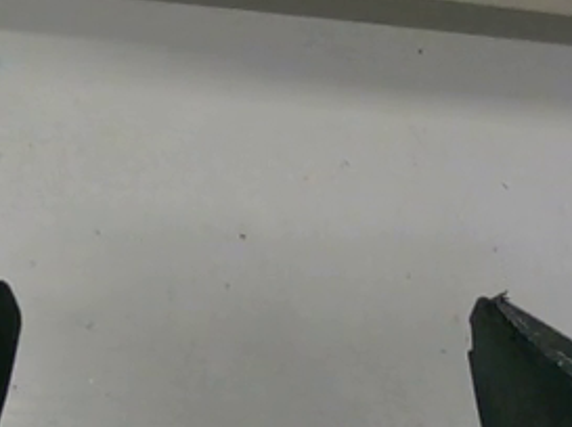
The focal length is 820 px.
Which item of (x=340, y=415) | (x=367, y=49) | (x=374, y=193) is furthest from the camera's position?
(x=367, y=49)

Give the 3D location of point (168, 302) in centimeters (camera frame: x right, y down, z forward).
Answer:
(-4.8, 3.6, 33.3)

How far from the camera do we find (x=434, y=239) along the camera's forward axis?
1.256 ft

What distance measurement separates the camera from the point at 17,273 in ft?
1.046

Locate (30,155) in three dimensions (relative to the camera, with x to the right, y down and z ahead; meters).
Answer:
(-0.106, -0.024, 0.339)

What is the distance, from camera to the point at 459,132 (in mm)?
412

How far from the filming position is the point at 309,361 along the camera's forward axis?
1.120ft

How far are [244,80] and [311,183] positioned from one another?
59 millimetres

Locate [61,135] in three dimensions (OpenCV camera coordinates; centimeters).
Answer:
(-9.5, -3.3, 34.6)

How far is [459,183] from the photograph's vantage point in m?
0.400

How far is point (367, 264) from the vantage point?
367 millimetres

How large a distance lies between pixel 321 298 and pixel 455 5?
7.51 inches

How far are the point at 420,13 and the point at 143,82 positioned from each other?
157mm

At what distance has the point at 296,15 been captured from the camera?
40.9 centimetres

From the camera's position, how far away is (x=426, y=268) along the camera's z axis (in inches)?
14.77

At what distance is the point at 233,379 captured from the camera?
0.329 m

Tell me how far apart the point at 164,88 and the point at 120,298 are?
0.329 feet

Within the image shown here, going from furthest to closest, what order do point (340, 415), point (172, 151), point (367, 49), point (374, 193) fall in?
point (367, 49), point (374, 193), point (172, 151), point (340, 415)

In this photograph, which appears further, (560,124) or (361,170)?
(560,124)

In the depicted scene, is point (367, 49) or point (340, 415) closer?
point (340, 415)

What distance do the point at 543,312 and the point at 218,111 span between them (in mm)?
178

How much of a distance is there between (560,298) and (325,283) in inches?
4.69

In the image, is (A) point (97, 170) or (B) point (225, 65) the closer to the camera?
(A) point (97, 170)
